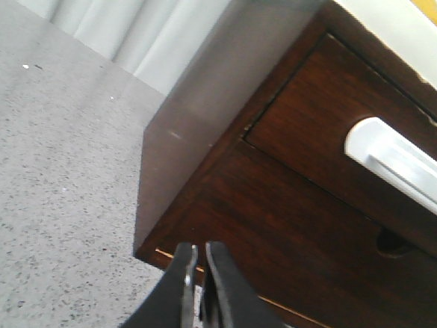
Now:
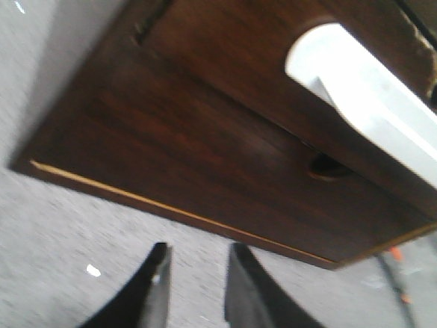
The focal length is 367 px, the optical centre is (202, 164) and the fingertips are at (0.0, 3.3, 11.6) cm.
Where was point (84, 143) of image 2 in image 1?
[196, 226]
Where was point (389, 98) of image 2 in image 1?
[425, 166]
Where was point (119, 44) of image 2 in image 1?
[232, 140]
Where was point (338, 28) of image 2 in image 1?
[377, 120]
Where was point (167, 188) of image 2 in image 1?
[258, 272]
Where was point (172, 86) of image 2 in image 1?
[265, 171]
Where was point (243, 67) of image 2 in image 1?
[314, 152]
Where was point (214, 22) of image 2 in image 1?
[294, 121]
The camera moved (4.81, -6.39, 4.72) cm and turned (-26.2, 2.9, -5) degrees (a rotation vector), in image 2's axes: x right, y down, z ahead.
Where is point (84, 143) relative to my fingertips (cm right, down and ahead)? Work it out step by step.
Match in image 1: (196, 226)
Lens distortion: small
With the camera's turn undone = (196, 226) rotated by (26.2, -2.9, 5) degrees = (179, 53)
Shift in x = 179 − 84 = 95 px
Pixels from centre = 179 − 202 = -23 px
Depth = (focal length × move right − pixels from centre × move ahead) ÷ shift = (367 × 4.81 − (-23) × 4.72) ÷ 95 = (1765.27 − (-108.56)) ÷ 95 = 1873.83 ÷ 95 = 19.7 cm
Right of the camera = (x − centre x) × depth ÷ focal length = (84 − 202) × 19.7 ÷ 367 = -6.3 cm
Down from the camera = (y − centre y) × depth ÷ focal length = (143 − 164) × 19.7 ÷ 367 = -1.1 cm
Offset = (right, down, depth) − fingertips = (-6.3, -1.1, 19.7) − (0.0, 3.3, 11.6) = (-6.3, -4.4, 8.1) cm
Between the fingers? no
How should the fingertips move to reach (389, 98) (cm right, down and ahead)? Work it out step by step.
Match in image 1: (425, 166)
Lens distortion: small
With the camera's turn undone = (425, 166) rotated by (26.2, -2.9, 5) degrees = (426, 10)
Shift in y = 10 − 98 = -88 px
Pixels from centre = 10 − 164 = -154 px
Depth = (focal length × move down − pixels from centre × move ahead) ÷ shift = (367 × (-6.39) − (-154) × 4.72) ÷ (-88) = (-2345.13 − (-726.88)) ÷ (-88) = -1618.25 ÷ (-88) = 18.4 cm
Right of the camera = (x − centre x) × depth ÷ focal length = (389 − 202) × 18.4 ÷ 367 = 9.4 cm
Down from the camera = (y − centre y) × depth ÷ focal length = (98 − 164) × 18.4 ÷ 367 = -3.3 cm
Offset = (right, down, depth) − fingertips = (9.4, -3.3, 18.4) − (0.0, 3.3, 11.6) = (9.4, -6.6, 6.8) cm
Between the fingers? no
